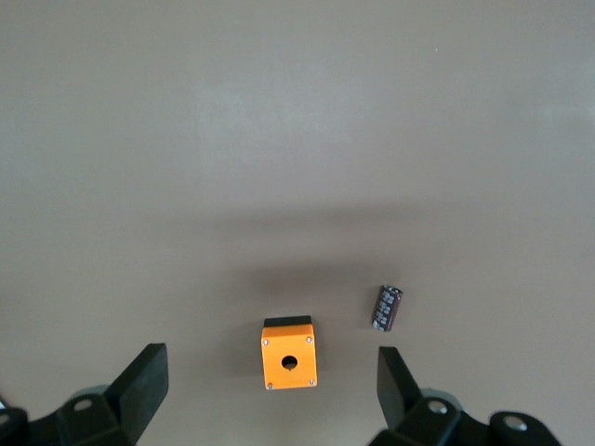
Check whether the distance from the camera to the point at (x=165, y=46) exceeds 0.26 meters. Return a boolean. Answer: true
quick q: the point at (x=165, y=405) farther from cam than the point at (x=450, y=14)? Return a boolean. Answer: true
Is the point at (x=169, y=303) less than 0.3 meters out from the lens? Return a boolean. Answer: false
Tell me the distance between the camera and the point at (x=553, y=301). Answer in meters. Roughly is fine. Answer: 0.55 meters
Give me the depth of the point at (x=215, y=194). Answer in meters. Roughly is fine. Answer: 0.51 meters
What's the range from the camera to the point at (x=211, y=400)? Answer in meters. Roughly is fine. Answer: 0.57 meters
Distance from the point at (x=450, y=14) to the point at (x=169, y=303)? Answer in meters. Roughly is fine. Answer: 0.56 meters
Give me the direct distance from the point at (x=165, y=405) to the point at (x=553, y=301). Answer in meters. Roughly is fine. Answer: 0.63 meters
